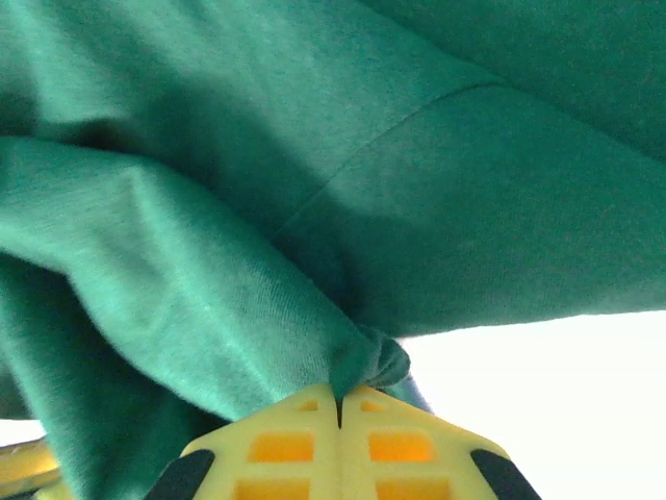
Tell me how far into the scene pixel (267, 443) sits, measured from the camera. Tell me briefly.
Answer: Maybe 0.070 metres.
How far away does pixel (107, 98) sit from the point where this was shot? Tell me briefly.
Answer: Close to 0.115 metres.
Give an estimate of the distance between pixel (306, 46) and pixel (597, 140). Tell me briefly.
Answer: It's about 0.070 metres.
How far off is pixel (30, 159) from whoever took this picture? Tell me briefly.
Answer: 0.118 metres.
